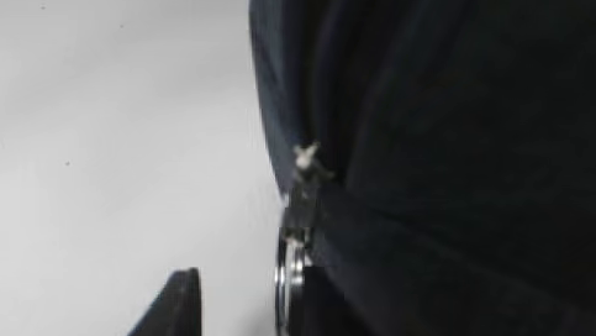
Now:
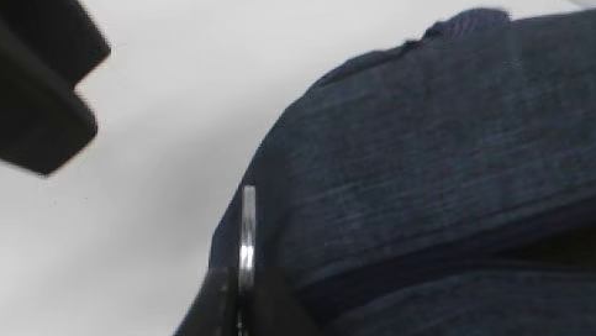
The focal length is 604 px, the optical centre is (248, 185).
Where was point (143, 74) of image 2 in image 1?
out of view
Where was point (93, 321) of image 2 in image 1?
[98, 137]
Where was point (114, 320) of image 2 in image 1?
[127, 132]
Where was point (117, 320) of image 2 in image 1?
[132, 131]
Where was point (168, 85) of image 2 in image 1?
out of view
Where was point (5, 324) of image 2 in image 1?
out of view
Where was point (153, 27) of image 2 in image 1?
out of view
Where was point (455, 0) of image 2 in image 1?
out of view
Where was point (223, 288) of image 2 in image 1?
on the gripper
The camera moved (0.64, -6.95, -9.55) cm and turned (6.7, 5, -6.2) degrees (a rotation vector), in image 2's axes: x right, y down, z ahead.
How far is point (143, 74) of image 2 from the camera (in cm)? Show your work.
Same point in image 1: out of view, so can't triangulate
Estimated depth ≈ 44.7 cm
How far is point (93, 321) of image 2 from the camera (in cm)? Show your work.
Same point in image 1: (98, 137)
Lens distortion: small
Without the rotation = (98, 137) rotated by (-6.7, -5, 6.2) degrees = (44, 188)
Shift in y = 188 - 321 = -133 px
Pixels from centre = 188 - 185 = 3 px
Depth = (focal length * move down - pixels from centre * move ahead) / shift = (604 * (-6.95) - 3 * (-9.55)) / (-133) = (-4197.8 - (-28.65)) / (-133) = -4169.15 / (-133) = 31.3 cm
